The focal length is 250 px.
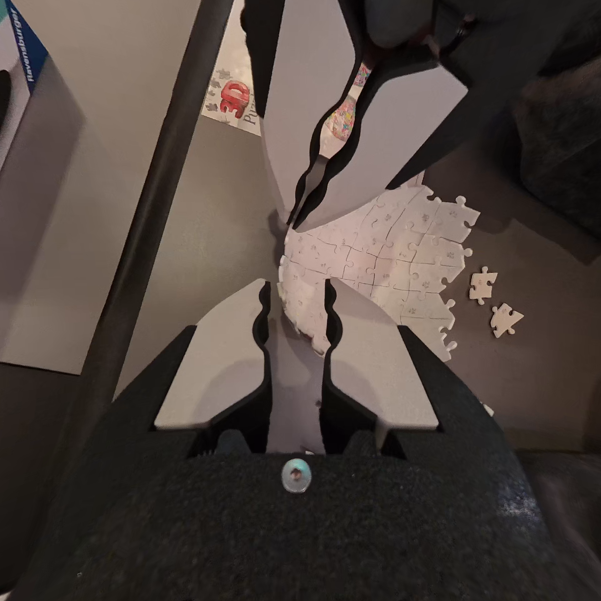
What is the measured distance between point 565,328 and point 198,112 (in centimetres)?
42.7

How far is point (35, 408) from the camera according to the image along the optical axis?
0.172 metres

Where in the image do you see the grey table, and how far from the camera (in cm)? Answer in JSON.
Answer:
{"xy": [201, 227], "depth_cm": 20.4}

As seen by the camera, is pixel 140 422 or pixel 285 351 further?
pixel 285 351

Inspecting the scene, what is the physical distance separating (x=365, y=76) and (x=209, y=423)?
310 mm

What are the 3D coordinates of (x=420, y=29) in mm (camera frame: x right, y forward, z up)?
(42, 89, 96)

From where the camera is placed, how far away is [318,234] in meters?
0.193

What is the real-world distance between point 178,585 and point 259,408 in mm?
36

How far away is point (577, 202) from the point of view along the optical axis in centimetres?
26.7

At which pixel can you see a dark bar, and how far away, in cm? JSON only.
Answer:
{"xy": [156, 201], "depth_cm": 19.8}

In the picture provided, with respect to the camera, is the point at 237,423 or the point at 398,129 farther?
the point at 398,129

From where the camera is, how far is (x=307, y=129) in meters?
0.101

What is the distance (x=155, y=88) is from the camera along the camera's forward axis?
204 millimetres

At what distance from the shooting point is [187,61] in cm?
21.1

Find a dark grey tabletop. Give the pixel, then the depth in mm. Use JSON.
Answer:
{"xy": [208, 208], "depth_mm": 207}

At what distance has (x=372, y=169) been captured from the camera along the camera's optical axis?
105mm

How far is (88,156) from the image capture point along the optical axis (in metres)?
0.190

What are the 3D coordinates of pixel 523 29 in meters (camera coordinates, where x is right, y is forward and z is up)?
(0.061, 0.069, 0.074)

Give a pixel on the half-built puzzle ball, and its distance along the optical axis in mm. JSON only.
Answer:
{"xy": [374, 260], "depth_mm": 204}

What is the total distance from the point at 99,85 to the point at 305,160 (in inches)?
8.17

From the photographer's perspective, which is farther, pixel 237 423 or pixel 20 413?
pixel 20 413
